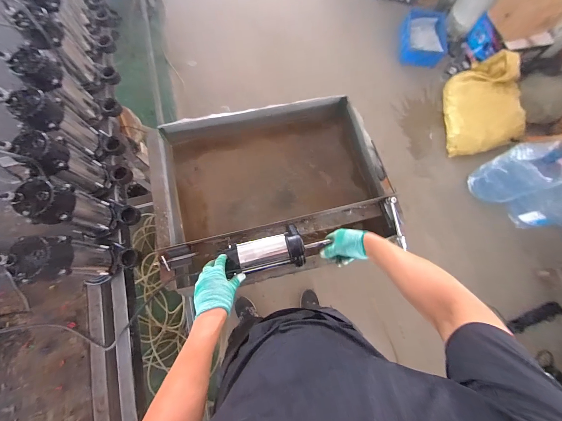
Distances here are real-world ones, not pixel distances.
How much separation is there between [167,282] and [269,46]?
8.189 ft

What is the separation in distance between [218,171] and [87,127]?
39.6cm

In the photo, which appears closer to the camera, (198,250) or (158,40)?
(198,250)

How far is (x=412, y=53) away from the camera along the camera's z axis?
5.803 ft

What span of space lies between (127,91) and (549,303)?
3.049m

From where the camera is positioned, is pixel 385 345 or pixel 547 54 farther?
pixel 547 54

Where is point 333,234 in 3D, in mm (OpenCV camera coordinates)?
(142, 66, 664)

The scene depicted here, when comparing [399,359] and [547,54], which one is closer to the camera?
[399,359]

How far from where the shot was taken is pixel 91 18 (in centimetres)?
90.1

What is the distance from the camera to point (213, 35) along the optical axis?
7.131ft

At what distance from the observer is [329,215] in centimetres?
77.5

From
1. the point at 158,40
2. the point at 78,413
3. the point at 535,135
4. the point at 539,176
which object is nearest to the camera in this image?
the point at 78,413

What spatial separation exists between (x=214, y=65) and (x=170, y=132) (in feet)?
4.941

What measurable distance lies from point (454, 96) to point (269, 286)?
70.22 inches

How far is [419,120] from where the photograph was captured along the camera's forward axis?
72.58 inches

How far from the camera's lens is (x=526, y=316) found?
155.4 cm

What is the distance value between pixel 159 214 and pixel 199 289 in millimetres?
325

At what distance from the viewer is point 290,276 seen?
4.647 ft

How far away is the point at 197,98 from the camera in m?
1.828

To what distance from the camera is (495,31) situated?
1.577 m

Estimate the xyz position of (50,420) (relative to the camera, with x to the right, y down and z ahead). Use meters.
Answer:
(-0.548, 0.501, 0.584)

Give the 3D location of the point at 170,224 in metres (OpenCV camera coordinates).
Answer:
(-0.346, 0.044, 0.769)

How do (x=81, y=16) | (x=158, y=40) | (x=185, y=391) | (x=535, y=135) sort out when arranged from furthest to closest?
(x=158, y=40)
(x=535, y=135)
(x=81, y=16)
(x=185, y=391)
